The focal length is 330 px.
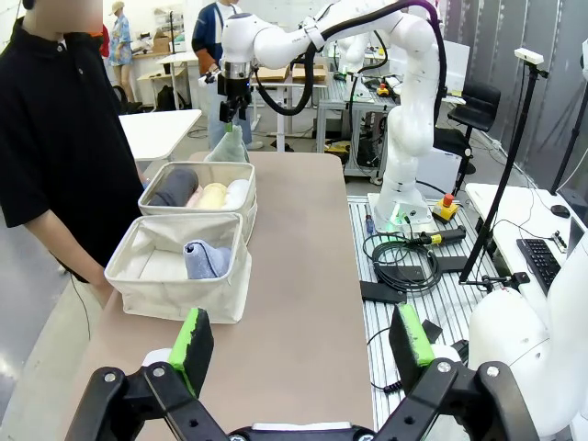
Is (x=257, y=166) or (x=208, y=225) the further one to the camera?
(x=257, y=166)

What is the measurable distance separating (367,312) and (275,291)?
28.6cm

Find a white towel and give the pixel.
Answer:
(237, 194)

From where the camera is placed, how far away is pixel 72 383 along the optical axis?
1.316 m

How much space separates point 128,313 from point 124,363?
0.130m

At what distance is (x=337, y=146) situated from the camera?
9.630 ft

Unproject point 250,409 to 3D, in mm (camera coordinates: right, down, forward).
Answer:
(-76, 330, 531)

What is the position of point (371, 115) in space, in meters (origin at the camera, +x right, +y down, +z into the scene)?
(0.672, -0.937, 2.693)

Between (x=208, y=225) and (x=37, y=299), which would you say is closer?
(x=208, y=225)

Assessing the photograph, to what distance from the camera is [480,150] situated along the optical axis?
11.108 ft

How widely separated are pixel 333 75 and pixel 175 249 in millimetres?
2518

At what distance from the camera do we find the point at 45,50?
1.579 feet

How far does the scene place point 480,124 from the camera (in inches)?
89.05

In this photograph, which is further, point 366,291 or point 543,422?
point 366,291

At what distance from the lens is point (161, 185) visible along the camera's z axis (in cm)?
85.3

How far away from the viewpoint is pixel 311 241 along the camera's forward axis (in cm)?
88.2

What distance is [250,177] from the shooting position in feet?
2.890

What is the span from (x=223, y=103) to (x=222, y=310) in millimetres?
571
